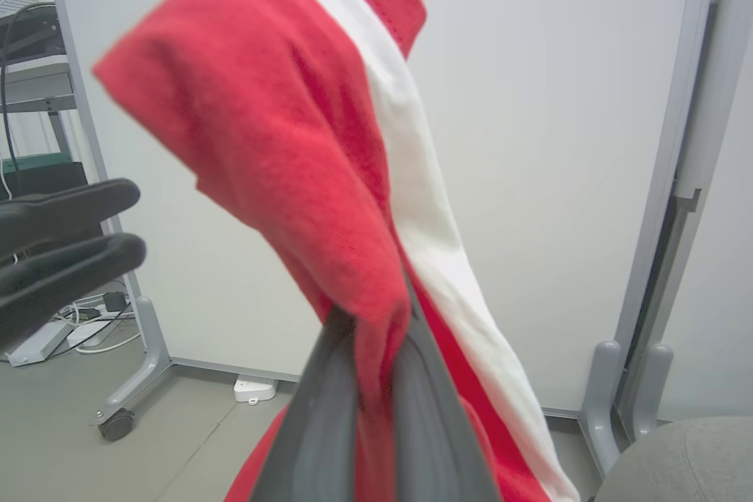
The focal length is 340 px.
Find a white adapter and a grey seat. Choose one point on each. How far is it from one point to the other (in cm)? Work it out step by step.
White adapter: at (252, 389), depth ≈ 79.6 cm
Grey seat: at (733, 447), depth ≈ 27.1 cm
Difference in the image plane ≈ 62.2 cm
Depth difference = 79.6 − 27.1 = 52.5 cm
Distance = √(difference in the image plane² + depth difference²) = √(62.2² + 52.5²) = 81.4 cm
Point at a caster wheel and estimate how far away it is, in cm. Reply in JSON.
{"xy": [116, 427], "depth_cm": 69.7}
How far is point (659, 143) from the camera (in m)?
0.453
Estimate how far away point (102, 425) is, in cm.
67.6
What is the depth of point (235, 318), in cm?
74.0
